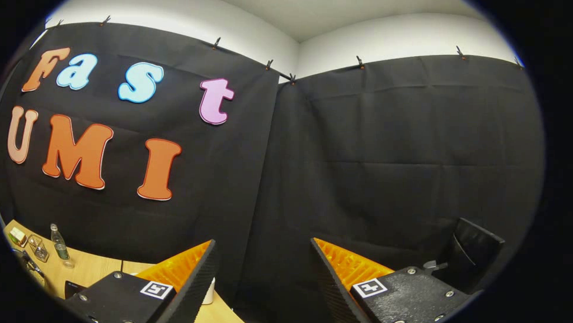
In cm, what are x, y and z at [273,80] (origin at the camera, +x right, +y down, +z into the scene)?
(-7.6, -61.9, 117.2)

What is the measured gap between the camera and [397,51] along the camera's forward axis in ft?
3.69

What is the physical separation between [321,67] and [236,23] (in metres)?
1.24

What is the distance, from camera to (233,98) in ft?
3.14

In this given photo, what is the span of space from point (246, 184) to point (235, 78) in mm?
695

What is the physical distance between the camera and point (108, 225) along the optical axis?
0.51 m

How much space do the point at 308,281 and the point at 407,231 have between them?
0.51m

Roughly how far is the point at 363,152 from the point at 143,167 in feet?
3.21

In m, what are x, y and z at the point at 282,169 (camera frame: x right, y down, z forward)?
(-0.025, 0.054, 1.090)

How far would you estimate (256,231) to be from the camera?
1.03 metres

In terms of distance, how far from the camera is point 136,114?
615mm

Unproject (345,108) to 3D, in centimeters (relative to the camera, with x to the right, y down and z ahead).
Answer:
(31.6, -30.9, 92.1)

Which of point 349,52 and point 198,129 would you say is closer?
point 198,129

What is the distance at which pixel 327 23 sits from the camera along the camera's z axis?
5.613 ft

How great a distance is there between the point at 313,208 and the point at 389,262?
46.3cm

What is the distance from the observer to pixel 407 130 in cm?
68.0

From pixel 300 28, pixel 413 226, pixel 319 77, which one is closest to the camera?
pixel 413 226

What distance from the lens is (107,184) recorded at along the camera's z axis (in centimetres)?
53.3

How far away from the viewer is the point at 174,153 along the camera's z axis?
750 millimetres

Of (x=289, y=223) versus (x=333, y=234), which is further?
(x=289, y=223)

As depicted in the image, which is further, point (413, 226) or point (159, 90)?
point (159, 90)

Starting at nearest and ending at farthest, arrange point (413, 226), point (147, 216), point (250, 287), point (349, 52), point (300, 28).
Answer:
point (413, 226), point (147, 216), point (250, 287), point (349, 52), point (300, 28)

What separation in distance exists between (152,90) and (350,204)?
1069mm
